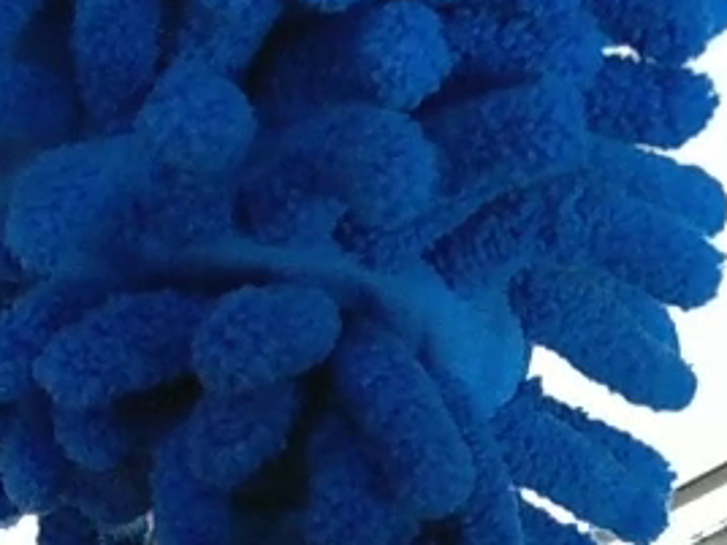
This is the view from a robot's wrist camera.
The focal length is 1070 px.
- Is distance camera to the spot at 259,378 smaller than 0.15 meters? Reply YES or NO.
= YES
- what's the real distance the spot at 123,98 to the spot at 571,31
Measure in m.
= 0.041
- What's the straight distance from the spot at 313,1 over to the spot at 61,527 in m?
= 0.064
